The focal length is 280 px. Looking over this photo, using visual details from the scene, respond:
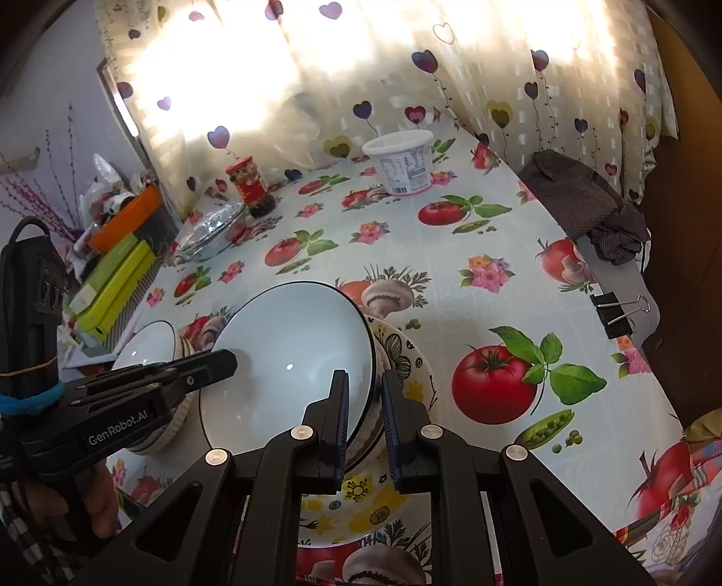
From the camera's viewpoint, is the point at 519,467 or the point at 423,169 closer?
the point at 519,467

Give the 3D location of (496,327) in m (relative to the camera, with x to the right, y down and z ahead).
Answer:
(0.119, 0.018, 0.222)

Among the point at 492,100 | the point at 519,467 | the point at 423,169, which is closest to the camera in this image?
the point at 519,467

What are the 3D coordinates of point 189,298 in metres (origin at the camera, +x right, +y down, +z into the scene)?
(-0.314, -0.014, 0.441)

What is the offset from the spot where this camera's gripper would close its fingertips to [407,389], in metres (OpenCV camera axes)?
(0.028, 0.015, 0.036)

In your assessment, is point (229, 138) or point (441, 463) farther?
point (229, 138)

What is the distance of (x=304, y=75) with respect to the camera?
0.46 m

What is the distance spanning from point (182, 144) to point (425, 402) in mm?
838

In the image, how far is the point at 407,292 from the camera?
0.927 ft

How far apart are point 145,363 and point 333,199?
0.43 m

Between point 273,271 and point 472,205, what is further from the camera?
point 273,271

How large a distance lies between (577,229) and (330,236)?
1.678 feet

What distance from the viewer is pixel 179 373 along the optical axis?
12.8 centimetres

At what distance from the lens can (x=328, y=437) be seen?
7.8 centimetres

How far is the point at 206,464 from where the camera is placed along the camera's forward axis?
2.28 inches

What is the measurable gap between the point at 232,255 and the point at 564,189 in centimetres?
75.0

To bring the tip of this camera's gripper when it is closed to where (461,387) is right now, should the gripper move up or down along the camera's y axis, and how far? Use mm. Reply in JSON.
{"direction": "down", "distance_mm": 27}

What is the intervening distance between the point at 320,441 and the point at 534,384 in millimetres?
178

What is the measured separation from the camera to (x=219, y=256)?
0.51m

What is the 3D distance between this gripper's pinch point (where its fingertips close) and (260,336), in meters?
0.08

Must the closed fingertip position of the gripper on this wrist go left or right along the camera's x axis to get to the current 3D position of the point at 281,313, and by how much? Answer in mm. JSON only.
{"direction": "left", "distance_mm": 50}

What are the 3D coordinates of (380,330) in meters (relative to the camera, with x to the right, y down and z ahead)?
(0.014, 0.018, 0.199)

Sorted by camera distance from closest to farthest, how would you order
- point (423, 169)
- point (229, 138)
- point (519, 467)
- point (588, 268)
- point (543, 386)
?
1. point (519, 467)
2. point (543, 386)
3. point (588, 268)
4. point (423, 169)
5. point (229, 138)

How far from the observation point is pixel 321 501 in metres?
0.16

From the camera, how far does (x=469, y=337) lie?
0.737 feet

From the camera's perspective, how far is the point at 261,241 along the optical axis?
47.7cm

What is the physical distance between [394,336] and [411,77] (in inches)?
24.33
